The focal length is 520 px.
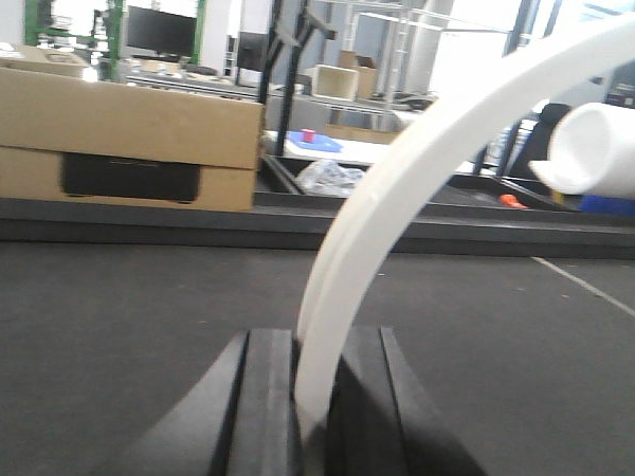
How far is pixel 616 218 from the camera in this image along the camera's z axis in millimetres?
1546

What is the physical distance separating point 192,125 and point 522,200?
1225mm

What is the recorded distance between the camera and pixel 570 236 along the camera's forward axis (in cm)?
133.1

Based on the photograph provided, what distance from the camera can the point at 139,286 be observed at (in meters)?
0.827

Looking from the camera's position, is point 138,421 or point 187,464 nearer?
point 187,464

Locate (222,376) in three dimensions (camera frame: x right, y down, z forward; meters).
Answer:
(-0.016, 0.024, 0.091)

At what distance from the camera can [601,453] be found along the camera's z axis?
665 millimetres

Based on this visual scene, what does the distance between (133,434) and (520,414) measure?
0.482 m

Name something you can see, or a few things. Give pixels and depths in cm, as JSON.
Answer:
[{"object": "flat white strip", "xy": [400, 185], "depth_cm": 8.7}]

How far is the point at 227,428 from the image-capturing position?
0.261 feet

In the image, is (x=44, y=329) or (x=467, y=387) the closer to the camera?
(x=44, y=329)

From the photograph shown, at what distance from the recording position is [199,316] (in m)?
0.777

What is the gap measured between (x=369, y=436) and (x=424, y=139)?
1.88 inches

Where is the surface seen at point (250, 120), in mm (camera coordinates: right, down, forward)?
(-127, -224, 977)

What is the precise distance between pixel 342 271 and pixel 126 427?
0.543 meters

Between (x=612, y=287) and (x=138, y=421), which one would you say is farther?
(x=612, y=287)

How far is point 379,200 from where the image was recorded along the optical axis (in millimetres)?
89

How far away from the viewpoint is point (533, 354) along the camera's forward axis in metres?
0.860
